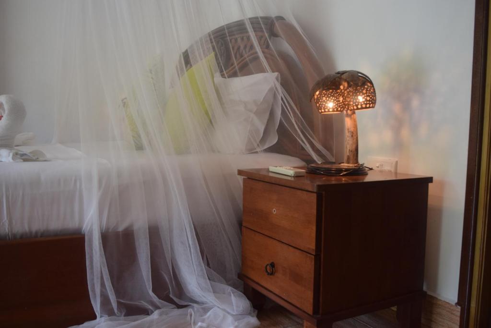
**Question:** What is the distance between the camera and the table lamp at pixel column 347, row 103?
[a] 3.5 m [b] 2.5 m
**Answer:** b

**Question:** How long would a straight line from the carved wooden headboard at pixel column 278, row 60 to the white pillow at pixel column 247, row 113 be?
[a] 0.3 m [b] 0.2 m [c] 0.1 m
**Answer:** a

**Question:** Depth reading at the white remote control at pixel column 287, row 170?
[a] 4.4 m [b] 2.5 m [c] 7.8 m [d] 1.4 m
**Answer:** b

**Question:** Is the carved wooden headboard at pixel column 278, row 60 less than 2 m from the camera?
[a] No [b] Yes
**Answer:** a

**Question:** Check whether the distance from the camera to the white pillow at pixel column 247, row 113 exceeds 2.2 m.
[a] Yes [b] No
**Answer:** a

